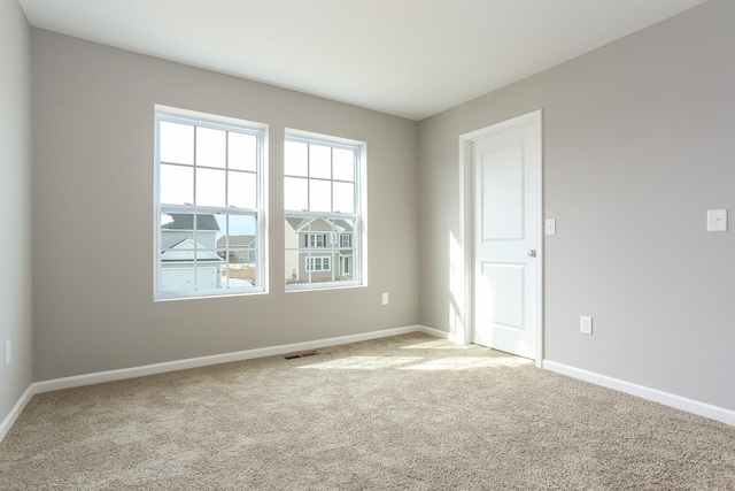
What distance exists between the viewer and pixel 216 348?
3365 mm

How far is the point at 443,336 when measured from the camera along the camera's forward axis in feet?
14.2

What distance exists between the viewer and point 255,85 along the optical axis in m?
3.56

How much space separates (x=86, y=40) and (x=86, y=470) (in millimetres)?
2837

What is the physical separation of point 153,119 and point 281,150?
1.08 m

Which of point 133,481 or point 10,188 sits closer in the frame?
point 133,481

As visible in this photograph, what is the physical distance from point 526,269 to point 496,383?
1119mm

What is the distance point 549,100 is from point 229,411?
333 cm

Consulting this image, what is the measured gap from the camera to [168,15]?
2.54m

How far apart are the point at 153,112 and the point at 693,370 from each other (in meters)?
4.19

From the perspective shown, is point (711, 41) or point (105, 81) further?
point (105, 81)

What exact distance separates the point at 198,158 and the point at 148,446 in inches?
90.9

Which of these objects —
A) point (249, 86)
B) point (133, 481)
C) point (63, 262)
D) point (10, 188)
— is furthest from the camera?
point (249, 86)

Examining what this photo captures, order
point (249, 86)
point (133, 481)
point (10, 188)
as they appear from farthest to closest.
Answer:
point (249, 86) → point (10, 188) → point (133, 481)

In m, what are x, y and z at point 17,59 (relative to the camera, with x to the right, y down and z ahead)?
(-2.13, -1.13, 2.37)

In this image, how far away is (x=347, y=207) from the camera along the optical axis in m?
4.33

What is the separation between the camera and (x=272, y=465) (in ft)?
5.93

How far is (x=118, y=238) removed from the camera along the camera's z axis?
296 cm

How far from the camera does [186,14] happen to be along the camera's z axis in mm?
2521

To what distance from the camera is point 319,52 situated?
3.00 metres

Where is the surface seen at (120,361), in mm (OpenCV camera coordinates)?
(-1880, 881, 2965)

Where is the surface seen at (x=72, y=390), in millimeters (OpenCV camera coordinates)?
(-2064, 1014, 2734)

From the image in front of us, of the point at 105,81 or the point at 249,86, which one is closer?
the point at 105,81
